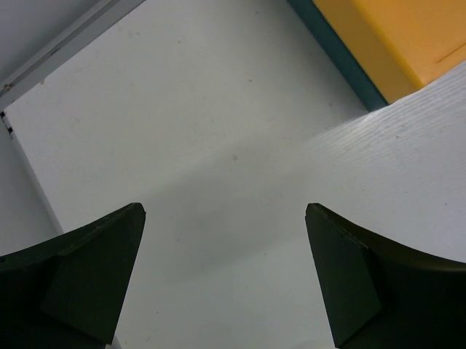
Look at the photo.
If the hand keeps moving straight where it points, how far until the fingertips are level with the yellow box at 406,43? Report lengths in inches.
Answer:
3.6 inches
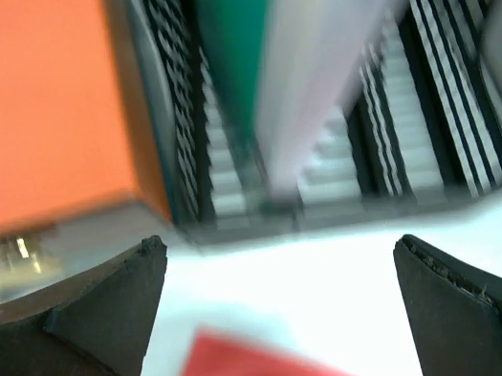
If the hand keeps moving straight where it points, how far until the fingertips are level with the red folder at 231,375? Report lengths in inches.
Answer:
0.2 inches
